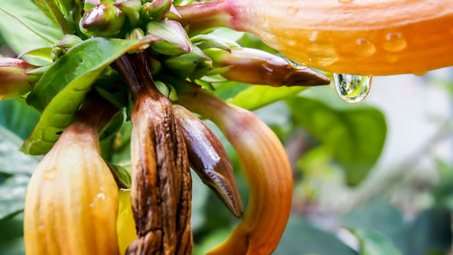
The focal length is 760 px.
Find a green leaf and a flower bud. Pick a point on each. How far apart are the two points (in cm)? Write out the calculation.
Green leaf: pixel (70, 87), depth ≈ 11.1 cm
Flower bud: pixel (263, 68), depth ≈ 12.2 cm
Offset across the image ≈ 2.9 cm
Depth offset = 12.2 - 11.1 = 1.1 cm
Total distance = √(offset across the image² + depth offset²) = √(2.9² + 1.1²) = 3.1 cm
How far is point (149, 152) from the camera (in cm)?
10.3
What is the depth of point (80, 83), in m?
0.111
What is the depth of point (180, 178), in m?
0.103
